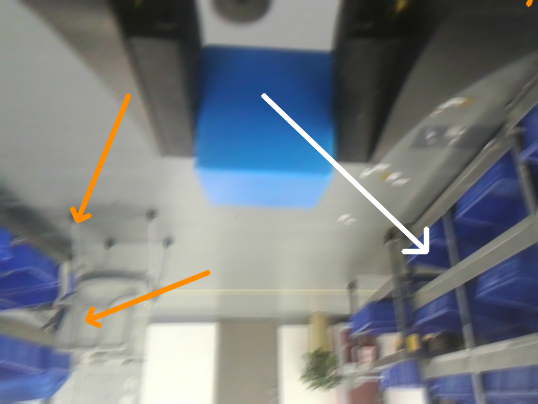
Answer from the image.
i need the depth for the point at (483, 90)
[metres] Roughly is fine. 1.6
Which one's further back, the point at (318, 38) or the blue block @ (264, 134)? point at (318, 38)
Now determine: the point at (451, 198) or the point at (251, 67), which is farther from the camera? point at (451, 198)
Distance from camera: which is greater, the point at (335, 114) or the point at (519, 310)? point at (519, 310)
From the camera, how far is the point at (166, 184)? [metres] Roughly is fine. 2.2
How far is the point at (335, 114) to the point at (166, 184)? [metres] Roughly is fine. 2.2
